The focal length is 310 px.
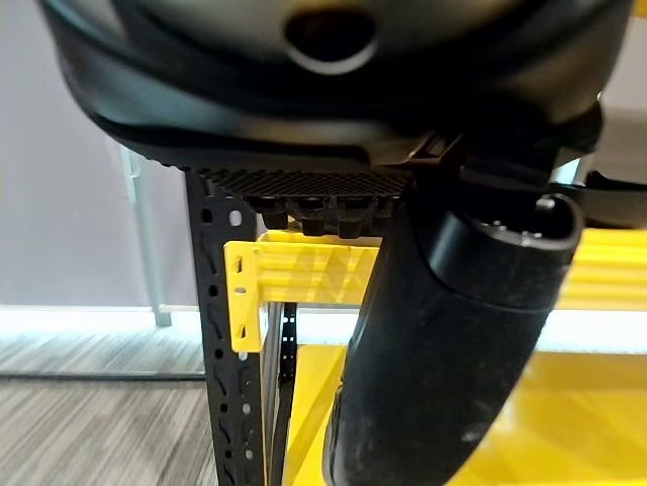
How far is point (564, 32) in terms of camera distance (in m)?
0.039

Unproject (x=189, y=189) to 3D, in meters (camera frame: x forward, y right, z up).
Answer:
(0.278, -0.134, 0.060)

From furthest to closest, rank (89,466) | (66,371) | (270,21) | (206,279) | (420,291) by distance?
(66,371), (89,466), (206,279), (420,291), (270,21)

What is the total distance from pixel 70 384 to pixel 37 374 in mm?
147

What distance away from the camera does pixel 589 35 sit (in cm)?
3.9

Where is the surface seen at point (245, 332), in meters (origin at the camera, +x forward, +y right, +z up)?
(0.311, -0.094, -0.078)

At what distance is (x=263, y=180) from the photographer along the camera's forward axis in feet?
0.242

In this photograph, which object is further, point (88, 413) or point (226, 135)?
point (88, 413)

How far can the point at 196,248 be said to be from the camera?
29.7 centimetres

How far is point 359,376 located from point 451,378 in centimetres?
2.2

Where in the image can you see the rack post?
[227,334]

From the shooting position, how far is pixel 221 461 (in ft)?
1.338

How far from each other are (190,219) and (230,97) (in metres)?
0.271

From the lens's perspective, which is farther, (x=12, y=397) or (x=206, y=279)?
(x=12, y=397)

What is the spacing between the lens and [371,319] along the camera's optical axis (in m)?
0.072

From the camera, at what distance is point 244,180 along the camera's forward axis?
0.242 ft

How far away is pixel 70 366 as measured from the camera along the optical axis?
1029 millimetres

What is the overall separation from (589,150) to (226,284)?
296 millimetres
